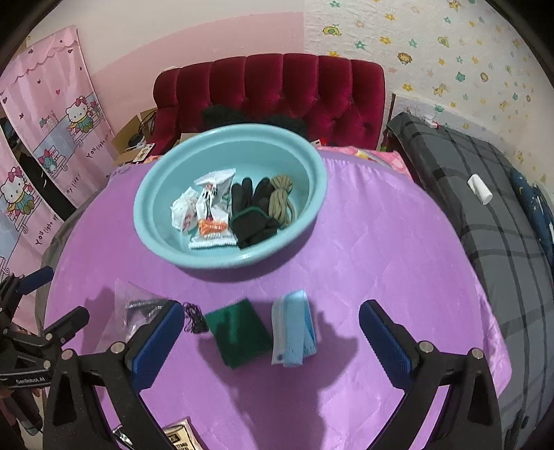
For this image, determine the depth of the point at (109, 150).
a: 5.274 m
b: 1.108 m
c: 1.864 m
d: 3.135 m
b
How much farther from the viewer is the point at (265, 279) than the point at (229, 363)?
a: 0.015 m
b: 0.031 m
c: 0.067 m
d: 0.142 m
c
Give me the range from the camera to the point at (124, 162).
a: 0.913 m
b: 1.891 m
a
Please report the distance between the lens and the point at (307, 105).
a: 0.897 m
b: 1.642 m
a
